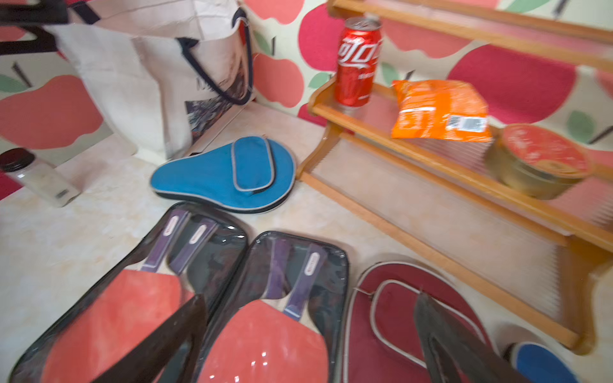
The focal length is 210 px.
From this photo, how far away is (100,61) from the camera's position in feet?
1.089

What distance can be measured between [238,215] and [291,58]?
1.336 feet

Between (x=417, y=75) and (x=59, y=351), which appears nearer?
(x=59, y=351)

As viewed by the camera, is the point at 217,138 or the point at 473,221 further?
the point at 217,138

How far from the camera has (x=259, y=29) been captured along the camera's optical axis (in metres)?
0.557

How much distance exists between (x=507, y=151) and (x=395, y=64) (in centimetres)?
28.7

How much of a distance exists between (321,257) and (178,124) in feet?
1.220

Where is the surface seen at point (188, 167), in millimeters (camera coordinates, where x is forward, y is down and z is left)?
(428, -35, 238)

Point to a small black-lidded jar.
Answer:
[37,178]

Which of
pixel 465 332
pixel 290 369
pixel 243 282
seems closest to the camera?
pixel 465 332

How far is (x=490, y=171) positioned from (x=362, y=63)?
233mm

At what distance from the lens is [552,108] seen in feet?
1.256

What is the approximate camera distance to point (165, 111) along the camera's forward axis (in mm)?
403

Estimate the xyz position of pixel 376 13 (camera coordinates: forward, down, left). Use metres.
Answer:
(0.286, -0.215, -0.093)

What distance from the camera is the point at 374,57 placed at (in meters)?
0.317

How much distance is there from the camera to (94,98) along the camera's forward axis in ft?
1.281

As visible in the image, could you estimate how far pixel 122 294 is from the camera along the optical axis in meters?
0.312

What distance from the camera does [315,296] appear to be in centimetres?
31.8
